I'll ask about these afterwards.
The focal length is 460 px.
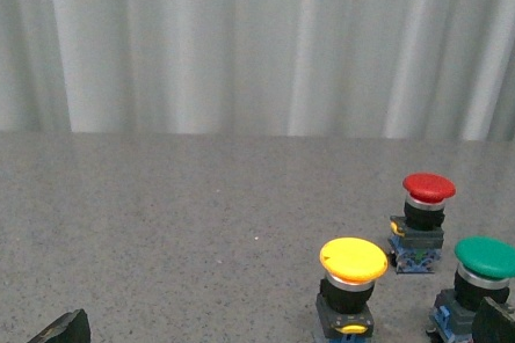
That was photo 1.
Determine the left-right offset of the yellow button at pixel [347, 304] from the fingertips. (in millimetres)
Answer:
Right 60 millimetres
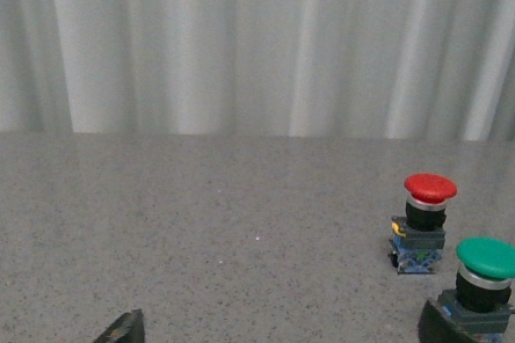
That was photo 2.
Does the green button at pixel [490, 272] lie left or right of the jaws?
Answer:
Right
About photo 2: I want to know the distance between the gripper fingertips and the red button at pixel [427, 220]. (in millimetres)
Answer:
293 millimetres
